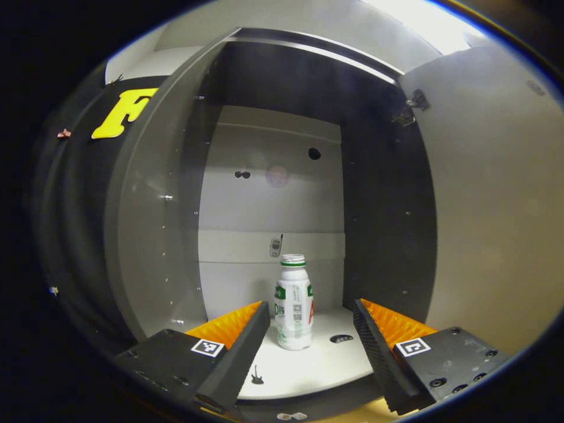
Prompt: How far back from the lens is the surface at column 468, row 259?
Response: The camera sees the surface at column 468, row 259 at a depth of 5.5 in.

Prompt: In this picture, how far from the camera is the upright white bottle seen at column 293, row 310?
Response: The camera depth at the upright white bottle seen at column 293, row 310 is 10.1 in.

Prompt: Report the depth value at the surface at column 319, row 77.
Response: Judging by eye, the surface at column 319, row 77 is 11.3 in from the camera.

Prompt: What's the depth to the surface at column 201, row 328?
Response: Seen from the camera, the surface at column 201, row 328 lies at a depth of 3.7 in.

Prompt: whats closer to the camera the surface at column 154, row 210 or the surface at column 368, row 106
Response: When the surface at column 154, row 210 and the surface at column 368, row 106 are compared by distance to the camera, the closer is the surface at column 154, row 210.

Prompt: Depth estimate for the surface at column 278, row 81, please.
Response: Along the camera's viewing axis, the surface at column 278, row 81 is 12.4 in out.

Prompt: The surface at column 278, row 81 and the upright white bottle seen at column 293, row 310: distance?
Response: Going straight from the surface at column 278, row 81 to the upright white bottle seen at column 293, row 310 covers 19.6 in.

